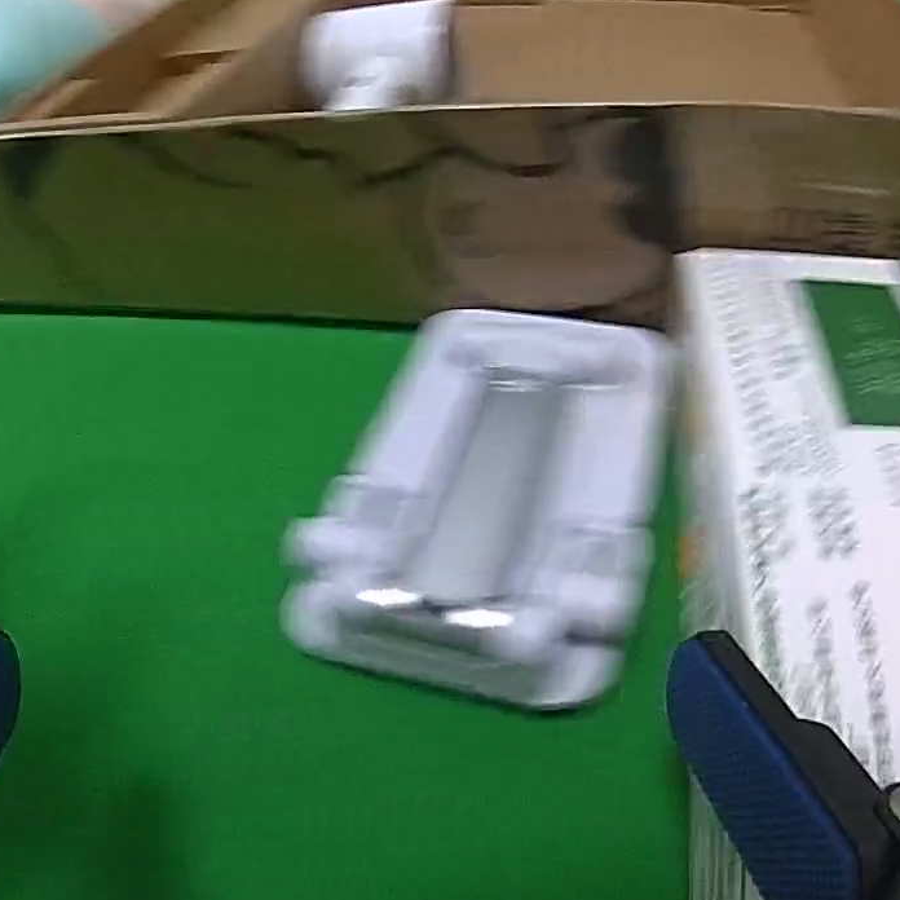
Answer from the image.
If air were blown at the low cardboard box at pixel 786,201 from the outside inward toward the photo's middle, which way would the low cardboard box at pixel 786,201 be pushed, left or right? Left.
If the picture stays fixed, which way must the frame move to put the long white carton at pixel 867,537 in the centre, left or right? Right.
Suppose a sheet of paper hides the photo's right half. Would most of the long white carton at pixel 867,537 be hidden? Yes.
To centre the low cardboard box at pixel 786,201 in the frame, would a left or right pan of the camera help? Right.
